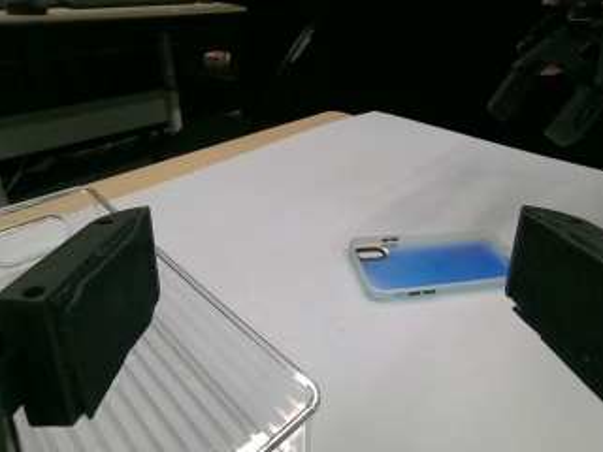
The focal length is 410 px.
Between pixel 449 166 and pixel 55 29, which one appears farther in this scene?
pixel 55 29

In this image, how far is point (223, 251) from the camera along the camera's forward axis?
0.374 metres

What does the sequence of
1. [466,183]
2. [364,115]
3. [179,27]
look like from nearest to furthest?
[466,183] → [364,115] → [179,27]

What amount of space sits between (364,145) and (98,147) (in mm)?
1937

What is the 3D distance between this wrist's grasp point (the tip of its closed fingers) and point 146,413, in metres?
0.193

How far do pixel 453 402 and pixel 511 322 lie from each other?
9.2cm

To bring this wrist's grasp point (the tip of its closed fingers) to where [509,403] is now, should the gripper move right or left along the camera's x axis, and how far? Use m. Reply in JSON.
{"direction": "right", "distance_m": 0.116}

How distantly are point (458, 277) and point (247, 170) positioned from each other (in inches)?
11.36

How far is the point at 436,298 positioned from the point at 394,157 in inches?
11.15

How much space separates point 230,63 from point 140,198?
6.159 feet

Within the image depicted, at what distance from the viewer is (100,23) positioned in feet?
3.345

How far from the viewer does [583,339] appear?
74mm

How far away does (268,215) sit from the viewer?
428mm

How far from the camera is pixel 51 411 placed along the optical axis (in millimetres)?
69

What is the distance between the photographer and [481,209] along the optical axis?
447 millimetres

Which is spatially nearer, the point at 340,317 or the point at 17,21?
the point at 340,317

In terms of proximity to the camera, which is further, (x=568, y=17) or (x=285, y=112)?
(x=285, y=112)

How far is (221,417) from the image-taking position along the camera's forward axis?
0.236 metres

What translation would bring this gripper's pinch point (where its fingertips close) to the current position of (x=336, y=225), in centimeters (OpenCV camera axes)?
(2.4, -0.3, 30.3)

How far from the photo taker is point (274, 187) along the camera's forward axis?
18.90 inches

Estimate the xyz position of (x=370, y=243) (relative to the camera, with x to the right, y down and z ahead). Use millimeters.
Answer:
(65, 17, 386)

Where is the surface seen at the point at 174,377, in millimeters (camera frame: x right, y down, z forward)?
(-80, 96, 258)

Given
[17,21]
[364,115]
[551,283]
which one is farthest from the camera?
[17,21]

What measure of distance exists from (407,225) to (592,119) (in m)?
0.180

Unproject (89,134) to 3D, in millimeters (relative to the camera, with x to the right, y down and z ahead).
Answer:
(-856, -369, 1652)

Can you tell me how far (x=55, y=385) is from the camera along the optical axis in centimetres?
6.7

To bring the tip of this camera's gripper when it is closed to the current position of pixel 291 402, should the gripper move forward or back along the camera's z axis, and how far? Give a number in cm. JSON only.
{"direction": "forward", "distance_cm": 13.6}
